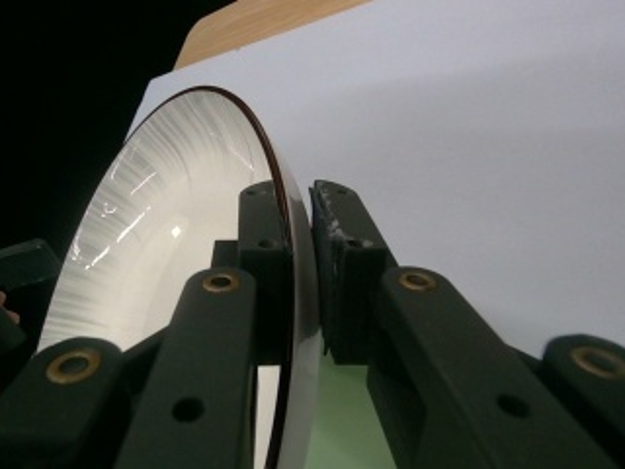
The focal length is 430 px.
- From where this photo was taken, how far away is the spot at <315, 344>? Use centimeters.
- Somewhere near 9.3 centimeters.
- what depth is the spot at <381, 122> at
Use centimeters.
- The depth is 25.7 centimeters.
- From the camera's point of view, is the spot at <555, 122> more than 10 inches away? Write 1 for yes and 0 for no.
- 0
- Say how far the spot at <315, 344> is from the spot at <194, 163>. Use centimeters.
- My estimate is 10.5 centimeters.
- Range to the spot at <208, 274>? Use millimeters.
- Approximately 74 millimeters.
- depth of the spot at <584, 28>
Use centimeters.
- Maybe 20.0 centimeters.
